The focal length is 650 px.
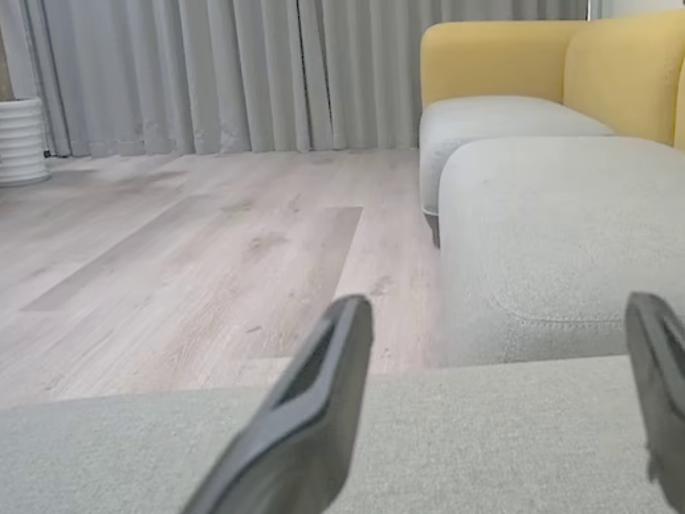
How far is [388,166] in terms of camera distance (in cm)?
313.0

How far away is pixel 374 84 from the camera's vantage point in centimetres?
356.8

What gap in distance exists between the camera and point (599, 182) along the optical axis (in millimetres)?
967

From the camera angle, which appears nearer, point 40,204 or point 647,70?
point 647,70

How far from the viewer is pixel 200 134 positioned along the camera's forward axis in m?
3.726

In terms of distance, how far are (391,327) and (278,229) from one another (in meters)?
0.894

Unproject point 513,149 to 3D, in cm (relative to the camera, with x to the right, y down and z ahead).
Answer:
(36.1, -23.2, 134.6)

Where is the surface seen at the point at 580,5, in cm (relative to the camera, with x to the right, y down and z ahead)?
(127.7, -137.5, 334.1)

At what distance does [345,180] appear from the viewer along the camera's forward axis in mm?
2827

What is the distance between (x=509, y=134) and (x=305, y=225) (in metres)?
0.810

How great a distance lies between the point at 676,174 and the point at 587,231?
0.405 metres

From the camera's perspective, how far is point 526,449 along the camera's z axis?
32.8 centimetres

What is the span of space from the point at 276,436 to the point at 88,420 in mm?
397

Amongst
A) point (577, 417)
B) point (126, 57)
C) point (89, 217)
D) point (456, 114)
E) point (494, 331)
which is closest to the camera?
point (577, 417)

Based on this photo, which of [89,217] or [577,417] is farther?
[89,217]

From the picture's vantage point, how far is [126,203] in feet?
8.878

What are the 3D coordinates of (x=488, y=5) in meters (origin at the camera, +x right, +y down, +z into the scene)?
(0.770, -1.349, 3.395)

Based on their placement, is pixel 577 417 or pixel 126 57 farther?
pixel 126 57

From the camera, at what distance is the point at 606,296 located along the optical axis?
605 millimetres

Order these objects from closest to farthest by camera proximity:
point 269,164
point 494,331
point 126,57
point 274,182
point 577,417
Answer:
point 577,417, point 494,331, point 274,182, point 269,164, point 126,57

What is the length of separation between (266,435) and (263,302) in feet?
5.026

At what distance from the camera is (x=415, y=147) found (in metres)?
3.564

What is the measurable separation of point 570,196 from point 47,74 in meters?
3.447
